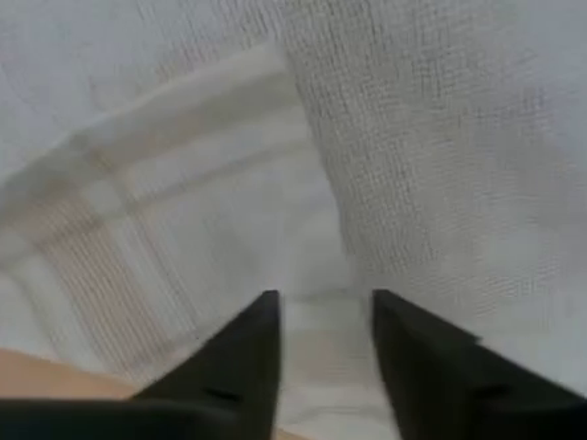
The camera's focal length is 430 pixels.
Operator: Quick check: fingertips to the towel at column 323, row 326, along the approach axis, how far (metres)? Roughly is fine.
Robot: 0.02m.
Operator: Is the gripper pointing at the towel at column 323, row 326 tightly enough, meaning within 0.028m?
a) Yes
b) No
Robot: a) Yes
